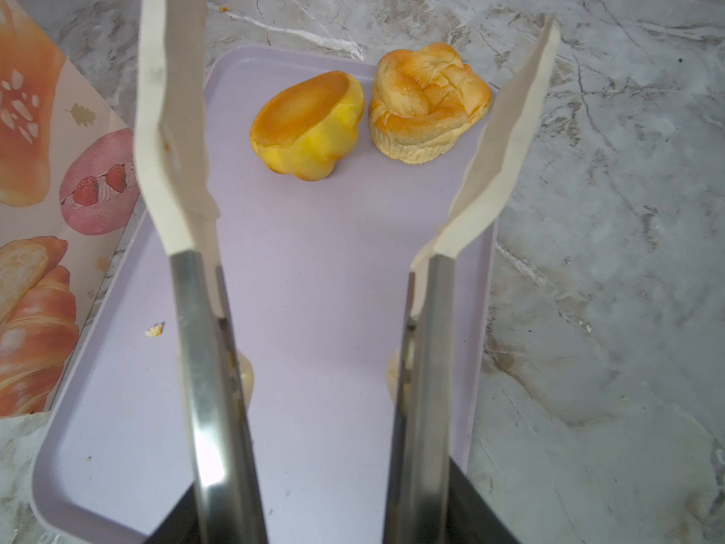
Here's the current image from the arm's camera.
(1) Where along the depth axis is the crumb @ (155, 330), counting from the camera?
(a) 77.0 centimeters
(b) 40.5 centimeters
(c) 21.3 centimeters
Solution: (c)
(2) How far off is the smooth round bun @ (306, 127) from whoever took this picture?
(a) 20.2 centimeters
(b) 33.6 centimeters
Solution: (a)
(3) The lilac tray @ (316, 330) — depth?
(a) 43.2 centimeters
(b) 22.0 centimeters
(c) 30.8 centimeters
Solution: (b)
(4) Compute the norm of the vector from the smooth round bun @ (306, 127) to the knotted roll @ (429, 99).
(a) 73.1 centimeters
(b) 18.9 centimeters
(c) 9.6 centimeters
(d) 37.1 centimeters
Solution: (c)
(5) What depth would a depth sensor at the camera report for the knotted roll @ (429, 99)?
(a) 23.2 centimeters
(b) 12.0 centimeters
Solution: (a)
